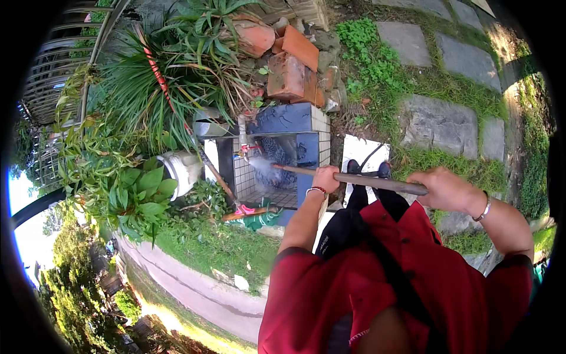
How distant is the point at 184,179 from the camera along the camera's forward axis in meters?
0.940

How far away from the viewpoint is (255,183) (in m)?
1.329

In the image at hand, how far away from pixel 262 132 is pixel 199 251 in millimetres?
1971

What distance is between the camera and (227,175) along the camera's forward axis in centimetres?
113.1

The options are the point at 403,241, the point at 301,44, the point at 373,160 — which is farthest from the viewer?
the point at 373,160

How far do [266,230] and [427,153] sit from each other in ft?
4.930

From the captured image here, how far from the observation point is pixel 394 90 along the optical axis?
1047 mm

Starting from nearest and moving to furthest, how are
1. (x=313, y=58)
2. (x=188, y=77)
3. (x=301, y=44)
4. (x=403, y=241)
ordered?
(x=403, y=241) < (x=188, y=77) < (x=301, y=44) < (x=313, y=58)

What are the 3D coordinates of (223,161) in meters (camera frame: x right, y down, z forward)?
(-0.400, -0.102, 1.109)

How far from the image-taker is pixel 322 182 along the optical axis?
1.771 ft

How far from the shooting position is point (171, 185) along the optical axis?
2.800ft

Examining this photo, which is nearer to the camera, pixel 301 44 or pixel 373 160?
pixel 301 44

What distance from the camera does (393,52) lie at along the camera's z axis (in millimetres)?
957

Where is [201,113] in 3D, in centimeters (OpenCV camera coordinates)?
(-36.0, -27.0, 67.9)

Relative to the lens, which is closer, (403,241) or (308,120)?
(403,241)

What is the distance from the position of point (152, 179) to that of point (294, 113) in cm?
75.6

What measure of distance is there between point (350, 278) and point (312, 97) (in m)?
0.768

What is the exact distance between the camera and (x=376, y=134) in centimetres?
116.6

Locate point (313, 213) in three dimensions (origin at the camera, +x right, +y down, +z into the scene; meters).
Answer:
(0.070, 0.093, 0.461)

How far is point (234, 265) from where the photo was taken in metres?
1.815

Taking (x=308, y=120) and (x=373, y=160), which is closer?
(x=308, y=120)

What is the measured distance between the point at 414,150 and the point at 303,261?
1.300m

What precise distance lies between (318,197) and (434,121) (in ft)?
4.314
